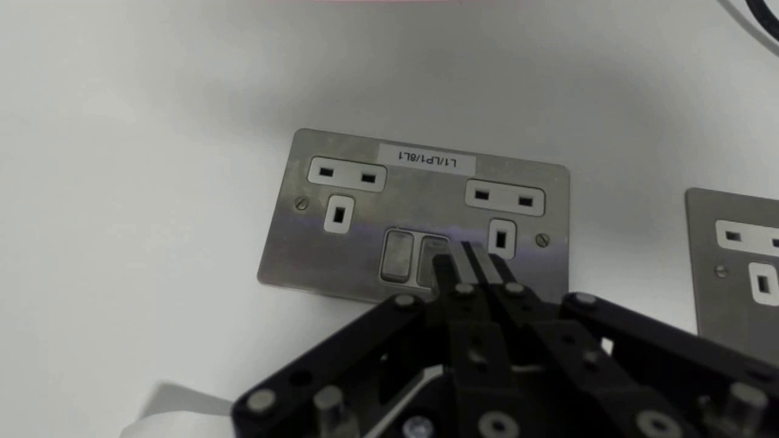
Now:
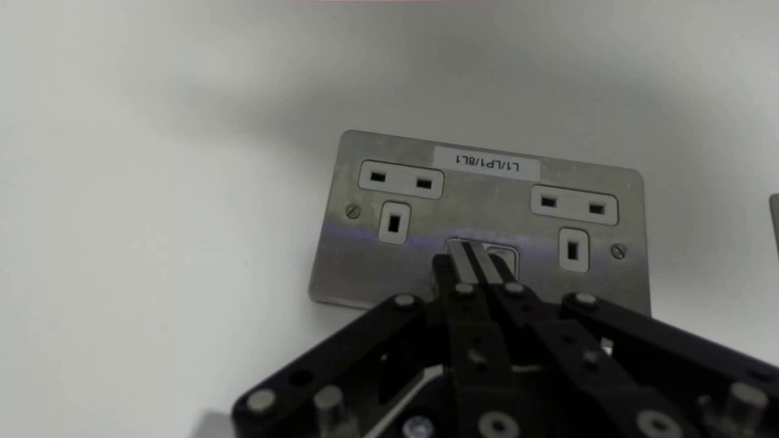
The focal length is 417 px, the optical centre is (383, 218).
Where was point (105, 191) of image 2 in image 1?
[75, 185]
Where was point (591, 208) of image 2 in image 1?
[521, 200]
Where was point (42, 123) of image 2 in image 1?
[18, 122]
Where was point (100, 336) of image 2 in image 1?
[68, 316]
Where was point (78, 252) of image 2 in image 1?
[49, 241]
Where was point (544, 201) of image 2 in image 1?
[477, 194]
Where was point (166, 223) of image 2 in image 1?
[130, 215]
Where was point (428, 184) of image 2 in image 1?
[372, 178]
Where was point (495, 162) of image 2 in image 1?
[435, 158]
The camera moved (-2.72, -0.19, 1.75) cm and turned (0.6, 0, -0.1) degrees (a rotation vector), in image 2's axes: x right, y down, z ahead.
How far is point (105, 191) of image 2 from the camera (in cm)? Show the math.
Match in image 1: (75, 185)
Lens distortion: small
Without the rotation = (75, 185) rotated by (-0.6, 0, 0.1) degrees = (75, 189)
Shift in x = 75 - 105 = -30 px
Pixels from centre = 75 - 383 = -308 px
Depth = (focal length × move right - pixels from centre × move ahead) / shift = (417 × (-2.72) - (-308) × 1.75) / (-30) = (-1134.24 - (-539)) / (-30) = -595.24 / (-30) = 19.8 cm
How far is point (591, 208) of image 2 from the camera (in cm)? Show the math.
Match in image 1: (521, 200)
Lens distortion: small
Without the rotation = (521, 200) rotated by (-0.6, 0, 0.1) degrees = (521, 205)
Shift in x = 521 - 591 = -70 px
Pixels from centre = 521 - 383 = 138 px
Depth = (focal length × move right - pixels from centre × move ahead) / shift = (417 × (-2.72) - 138 × 1.75) / (-70) = (-1134.24 - 241.5) / (-70) = -1375.74 / (-70) = 19.7 cm
